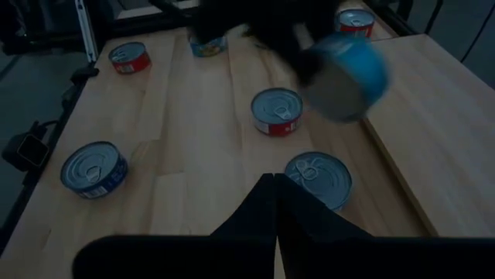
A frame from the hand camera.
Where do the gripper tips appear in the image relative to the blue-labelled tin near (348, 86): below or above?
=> below
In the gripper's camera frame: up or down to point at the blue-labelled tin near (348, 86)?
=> up
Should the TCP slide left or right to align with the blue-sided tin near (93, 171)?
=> left
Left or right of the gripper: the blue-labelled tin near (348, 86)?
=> right
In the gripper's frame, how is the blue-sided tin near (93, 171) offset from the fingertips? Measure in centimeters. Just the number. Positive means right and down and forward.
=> [-23.8, 11.3, 23.0]
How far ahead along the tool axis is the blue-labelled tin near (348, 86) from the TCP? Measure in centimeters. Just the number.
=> 11.9
